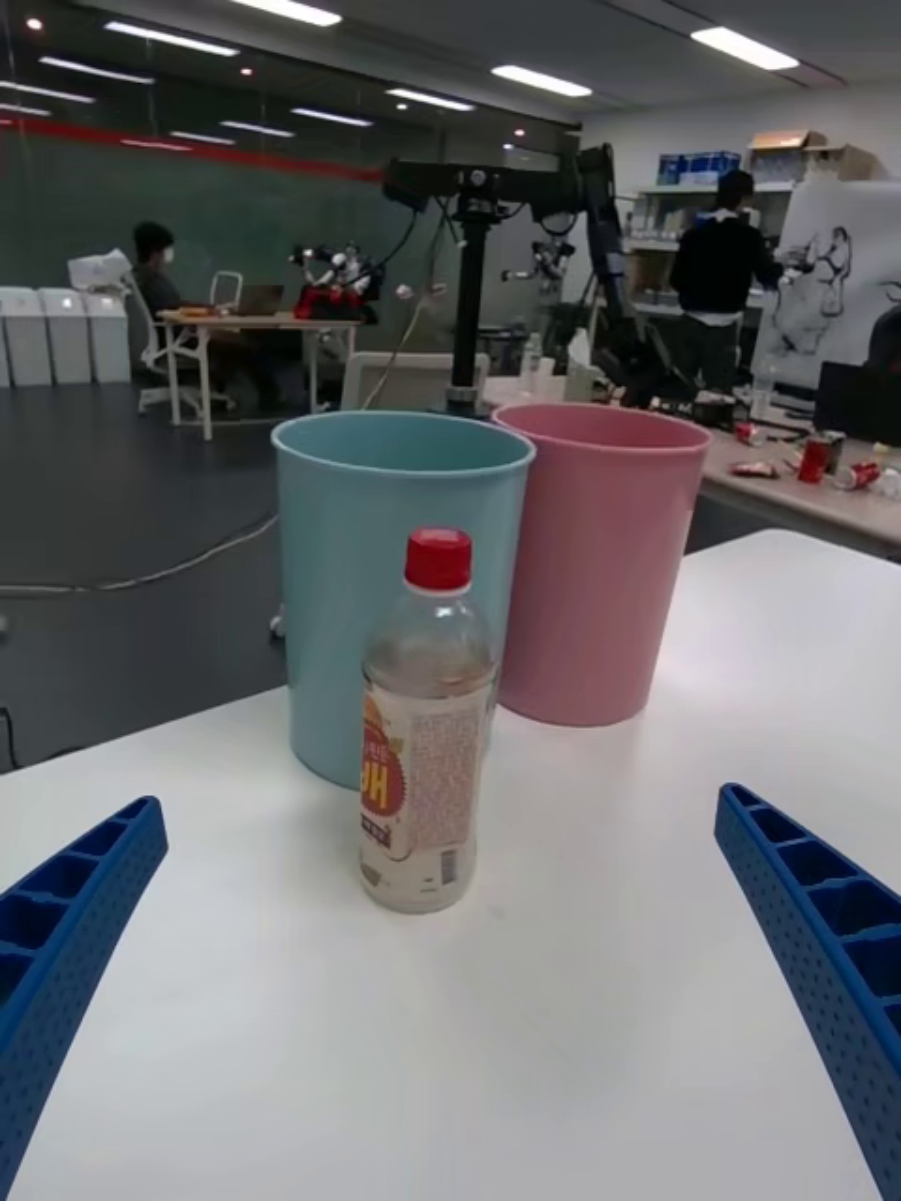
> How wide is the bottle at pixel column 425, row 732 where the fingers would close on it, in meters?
0.065 meters
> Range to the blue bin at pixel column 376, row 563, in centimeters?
41.4 centimeters
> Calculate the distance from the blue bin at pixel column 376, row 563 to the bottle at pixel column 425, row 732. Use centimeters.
10.8 centimeters
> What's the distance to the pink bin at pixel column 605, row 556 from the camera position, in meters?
0.512 meters
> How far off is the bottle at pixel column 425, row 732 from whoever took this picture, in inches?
13.9 inches
